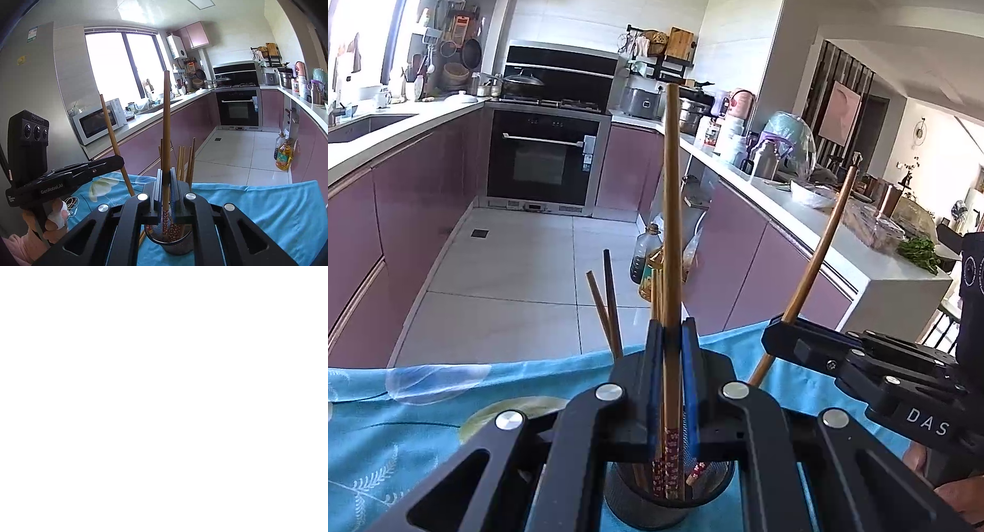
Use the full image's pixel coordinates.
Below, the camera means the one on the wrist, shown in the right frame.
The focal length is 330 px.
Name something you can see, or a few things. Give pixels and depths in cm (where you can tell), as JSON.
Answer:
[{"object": "blue floral cloth", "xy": [376, 411]}, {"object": "black mesh holder", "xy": [661, 500]}, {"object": "brown chopstick", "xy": [672, 201], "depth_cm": 11.2}]

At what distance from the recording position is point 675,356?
116 mm

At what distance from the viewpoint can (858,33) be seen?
1950 millimetres

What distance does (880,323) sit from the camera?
67.8 centimetres

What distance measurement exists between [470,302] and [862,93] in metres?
4.336

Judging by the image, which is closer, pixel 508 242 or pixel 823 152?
pixel 508 242

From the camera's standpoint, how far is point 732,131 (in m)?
1.563

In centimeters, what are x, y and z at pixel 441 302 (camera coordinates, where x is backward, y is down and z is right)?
(-124.0, 18.4, -97.4)

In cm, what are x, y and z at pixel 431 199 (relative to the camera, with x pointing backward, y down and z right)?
(-119.4, -28.2, -102.7)

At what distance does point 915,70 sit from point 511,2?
4157mm

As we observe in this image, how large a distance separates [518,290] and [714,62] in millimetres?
1950

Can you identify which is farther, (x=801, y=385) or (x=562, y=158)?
(x=562, y=158)

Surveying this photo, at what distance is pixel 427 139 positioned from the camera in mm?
1009

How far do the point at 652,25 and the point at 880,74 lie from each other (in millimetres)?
2996

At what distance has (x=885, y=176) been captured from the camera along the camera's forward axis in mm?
3580

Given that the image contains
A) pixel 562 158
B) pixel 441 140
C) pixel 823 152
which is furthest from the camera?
pixel 823 152

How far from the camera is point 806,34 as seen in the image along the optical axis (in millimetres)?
1297

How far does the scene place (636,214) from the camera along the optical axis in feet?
7.927
